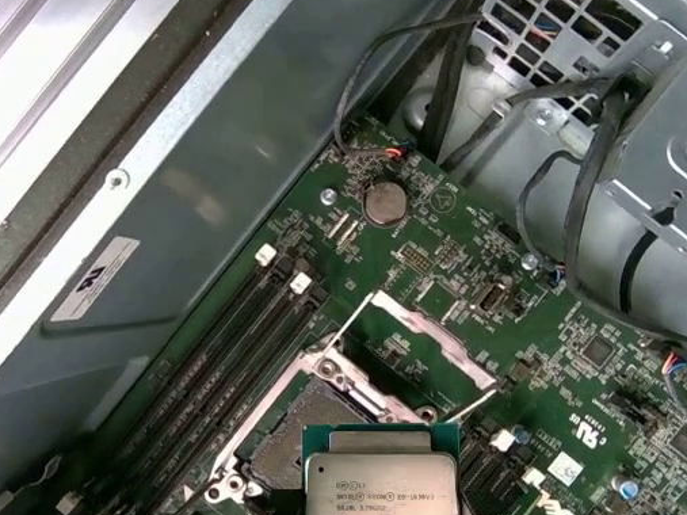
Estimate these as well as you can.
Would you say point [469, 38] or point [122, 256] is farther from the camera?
point [469, 38]
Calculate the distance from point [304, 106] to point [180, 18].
9.1 centimetres
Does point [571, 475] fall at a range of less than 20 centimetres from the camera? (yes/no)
no
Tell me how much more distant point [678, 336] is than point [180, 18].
12.7 centimetres
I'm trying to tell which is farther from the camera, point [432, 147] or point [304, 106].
point [432, 147]
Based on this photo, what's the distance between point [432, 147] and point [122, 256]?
16.9 centimetres
